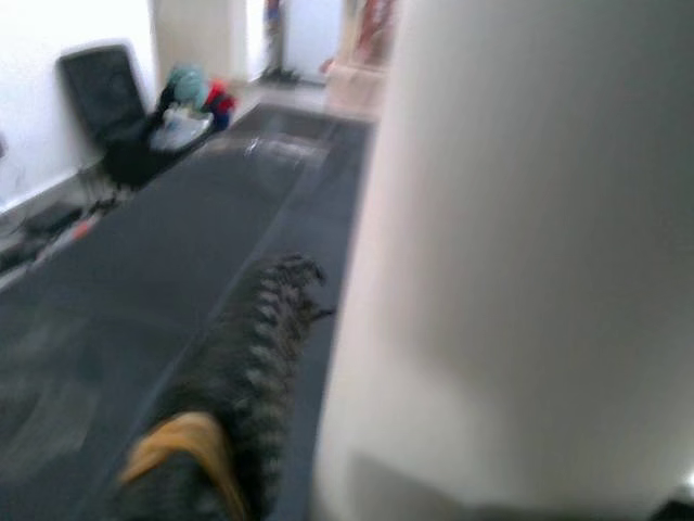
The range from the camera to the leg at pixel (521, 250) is 0.059m.
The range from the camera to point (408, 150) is 0.064m.
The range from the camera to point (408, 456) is 0.067m.
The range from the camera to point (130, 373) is 0.279m.
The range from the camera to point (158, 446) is 0.067m.
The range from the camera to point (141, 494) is 0.062m.
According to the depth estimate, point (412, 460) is 0.068m from the camera.
